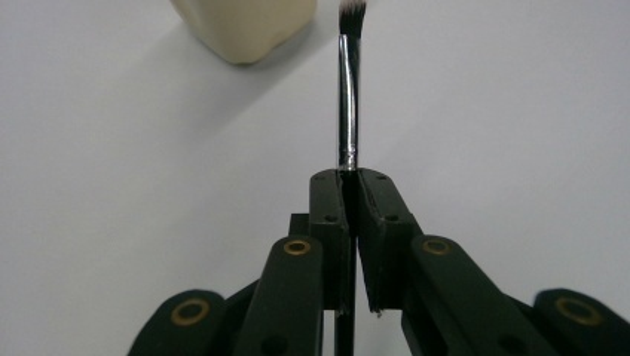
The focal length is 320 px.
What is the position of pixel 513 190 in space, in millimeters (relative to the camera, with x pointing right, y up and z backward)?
(114, -8, -182)

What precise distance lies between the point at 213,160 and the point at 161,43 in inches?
4.19

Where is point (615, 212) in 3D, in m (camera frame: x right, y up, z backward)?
(0.166, -0.020, -0.175)

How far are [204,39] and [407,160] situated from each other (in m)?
0.152

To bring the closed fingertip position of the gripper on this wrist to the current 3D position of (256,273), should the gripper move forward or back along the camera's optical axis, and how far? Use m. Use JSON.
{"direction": "forward", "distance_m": 0.060}

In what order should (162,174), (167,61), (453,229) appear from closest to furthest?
1. (453,229)
2. (162,174)
3. (167,61)

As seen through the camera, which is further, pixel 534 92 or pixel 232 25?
pixel 534 92

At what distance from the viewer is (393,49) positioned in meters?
0.221

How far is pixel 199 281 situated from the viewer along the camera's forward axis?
0.567 feet

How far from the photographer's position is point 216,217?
0.185m

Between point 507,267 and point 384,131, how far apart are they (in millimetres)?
101

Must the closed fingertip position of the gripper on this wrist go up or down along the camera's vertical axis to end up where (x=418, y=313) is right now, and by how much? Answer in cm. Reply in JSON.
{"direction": "down", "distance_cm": 2.2}

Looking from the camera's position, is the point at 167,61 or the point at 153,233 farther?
the point at 167,61

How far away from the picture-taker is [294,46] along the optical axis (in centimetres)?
22.6

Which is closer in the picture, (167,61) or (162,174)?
(162,174)

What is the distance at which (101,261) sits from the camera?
0.587 ft

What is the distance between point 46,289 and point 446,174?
233 millimetres

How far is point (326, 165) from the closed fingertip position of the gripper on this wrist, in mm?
82

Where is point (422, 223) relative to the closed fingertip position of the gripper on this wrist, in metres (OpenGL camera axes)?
(0.050, -0.019, -0.066)

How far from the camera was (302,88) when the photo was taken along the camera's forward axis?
0.701 ft

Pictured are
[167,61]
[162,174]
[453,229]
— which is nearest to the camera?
[453,229]

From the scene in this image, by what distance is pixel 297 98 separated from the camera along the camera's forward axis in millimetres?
211

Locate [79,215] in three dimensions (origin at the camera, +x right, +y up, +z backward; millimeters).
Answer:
(-139, -23, -189)

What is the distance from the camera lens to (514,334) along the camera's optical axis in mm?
46

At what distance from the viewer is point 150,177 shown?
7.72 inches

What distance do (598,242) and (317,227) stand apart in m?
0.183

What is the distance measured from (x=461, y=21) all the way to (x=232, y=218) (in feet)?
0.679
